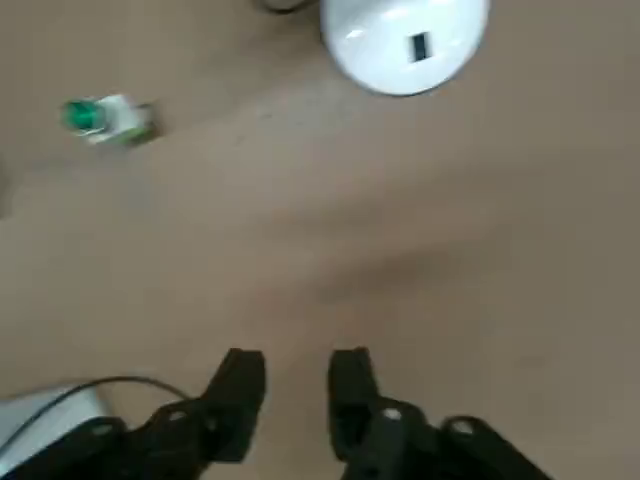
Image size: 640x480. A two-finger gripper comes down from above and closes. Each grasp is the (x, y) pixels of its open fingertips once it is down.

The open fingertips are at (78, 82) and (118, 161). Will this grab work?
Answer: Yes

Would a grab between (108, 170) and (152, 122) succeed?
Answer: No

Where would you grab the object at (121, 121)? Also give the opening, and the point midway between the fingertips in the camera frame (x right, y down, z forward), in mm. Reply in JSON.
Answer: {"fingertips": [[104, 156], [105, 84]], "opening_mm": 59, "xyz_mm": [-185, -104, 325]}

